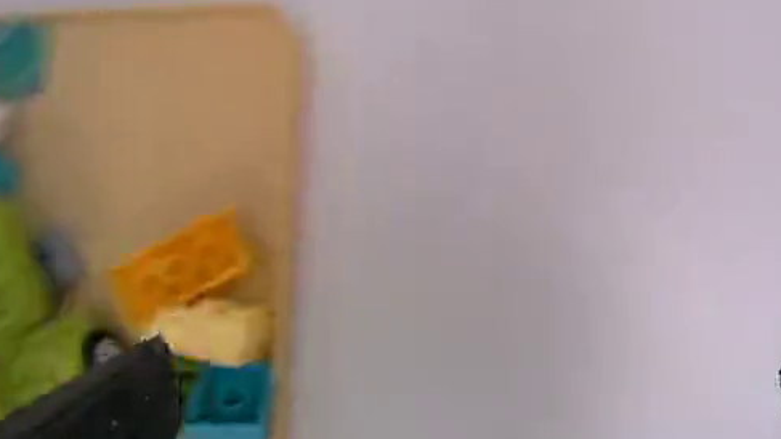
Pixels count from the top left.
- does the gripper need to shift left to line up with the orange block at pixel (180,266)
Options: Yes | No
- Yes
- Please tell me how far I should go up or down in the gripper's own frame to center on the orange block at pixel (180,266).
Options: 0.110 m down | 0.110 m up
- 0.110 m down
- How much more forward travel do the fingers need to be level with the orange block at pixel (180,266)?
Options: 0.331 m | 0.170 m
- 0.170 m
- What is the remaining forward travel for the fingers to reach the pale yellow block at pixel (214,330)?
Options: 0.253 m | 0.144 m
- 0.144 m
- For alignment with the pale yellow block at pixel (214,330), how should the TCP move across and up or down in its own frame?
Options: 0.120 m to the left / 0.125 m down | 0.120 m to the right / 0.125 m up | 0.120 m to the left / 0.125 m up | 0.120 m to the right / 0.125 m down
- 0.120 m to the left / 0.125 m down
